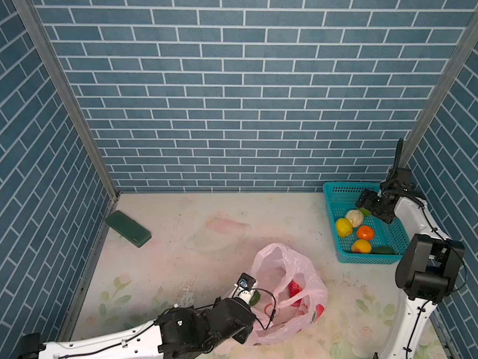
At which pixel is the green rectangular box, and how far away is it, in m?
(126, 227), 1.110 m
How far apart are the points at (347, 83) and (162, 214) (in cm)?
82.2
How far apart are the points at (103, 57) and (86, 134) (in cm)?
28.9
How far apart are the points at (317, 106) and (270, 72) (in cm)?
20.7
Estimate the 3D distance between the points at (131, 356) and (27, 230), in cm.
52.3
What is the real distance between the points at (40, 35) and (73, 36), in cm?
8.1
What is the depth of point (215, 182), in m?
1.247
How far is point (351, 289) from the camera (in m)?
0.957
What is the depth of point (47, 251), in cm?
84.7
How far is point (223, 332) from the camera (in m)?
0.529
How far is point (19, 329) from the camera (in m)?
0.730
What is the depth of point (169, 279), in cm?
97.6
